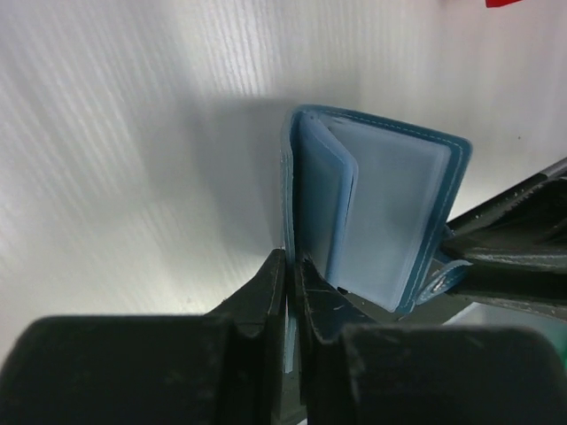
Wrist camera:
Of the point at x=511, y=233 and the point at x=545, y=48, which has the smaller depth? The point at x=511, y=233.
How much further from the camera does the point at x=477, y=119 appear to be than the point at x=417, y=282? 90 millimeters.
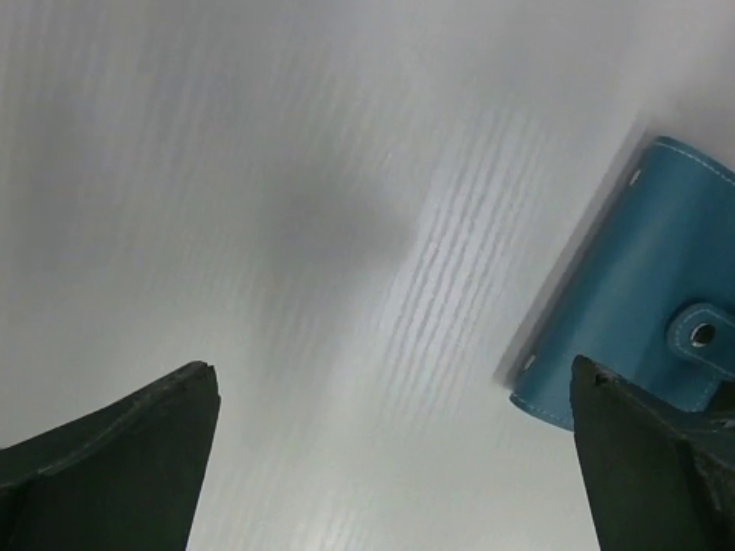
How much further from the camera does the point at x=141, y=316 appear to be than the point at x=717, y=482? 112 millimeters.
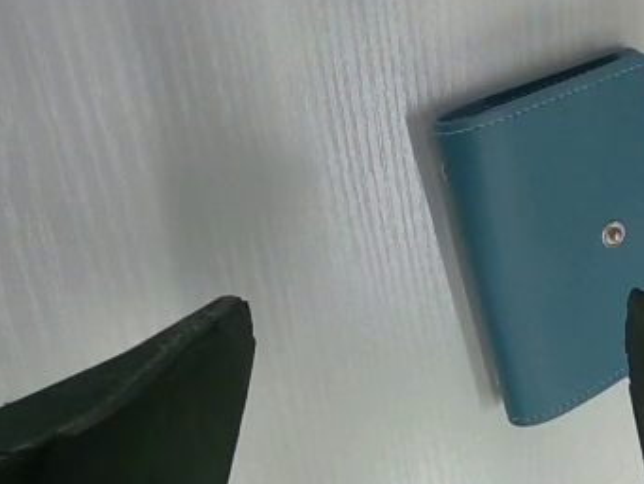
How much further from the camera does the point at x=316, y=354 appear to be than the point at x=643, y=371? 94 millimeters.
